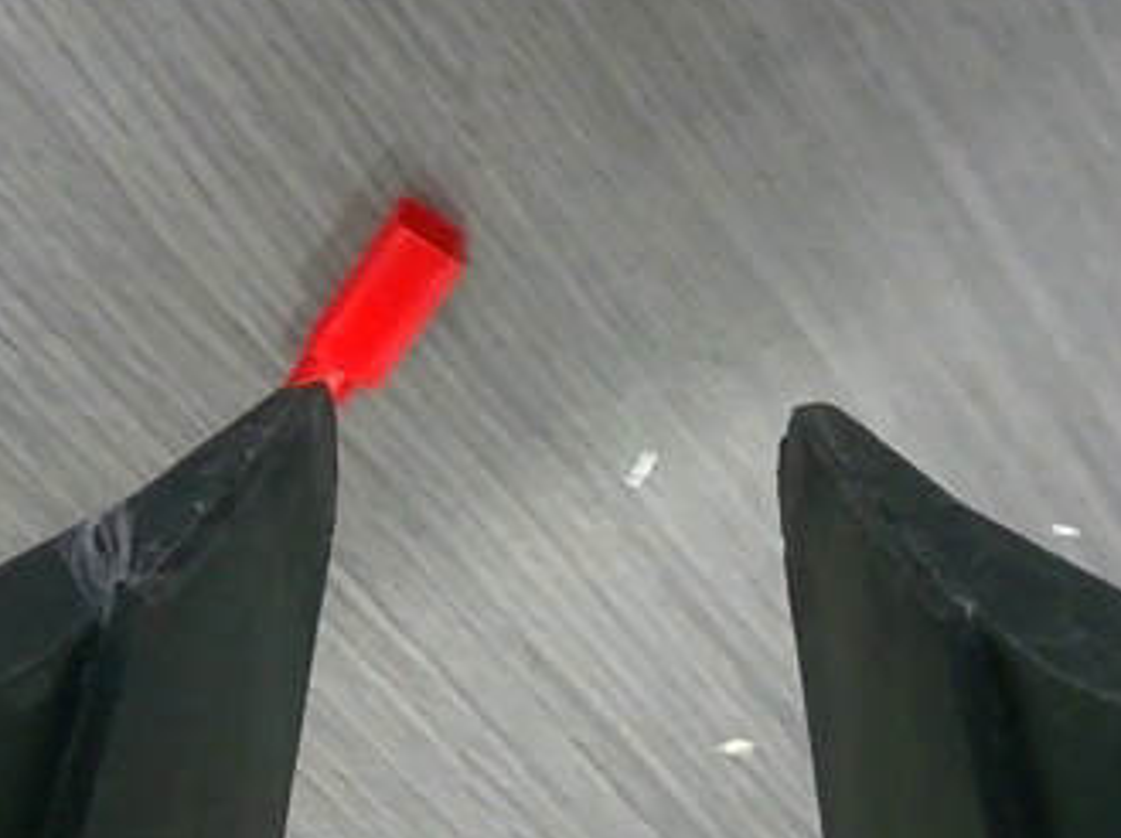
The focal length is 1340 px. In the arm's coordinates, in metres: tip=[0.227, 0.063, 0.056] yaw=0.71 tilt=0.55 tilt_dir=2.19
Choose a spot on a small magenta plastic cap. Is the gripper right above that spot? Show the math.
Small magenta plastic cap: pixel (407, 270)
Spot straight below the gripper: (529, 268)
Gap right in the image ≈ -0.017 m
Gap up in the image ≈ 0.004 m
Image right, in the arm's axes = (cos(yaw), sin(yaw)) = (cos(0.71), sin(0.71)) = (0.758, 0.652)
Image up, in the arm's axes = (-sin(yaw), cos(yaw)) = (-0.652, 0.758)
Move = gap right × image right + gap up × image up = -0.017 × (0.758, 0.652) + 0.004 × (-0.652, 0.758) = (-0.015, -0.008) m
New position = tip + move = (0.227, 0.063) + (-0.015, -0.008) = (0.212, 0.055) m
Length of the move = √((-0.015)² + (-0.008)²) = 0.017 m
Lined up (within 0.02 m)? 0.017 < 0.02, so yes
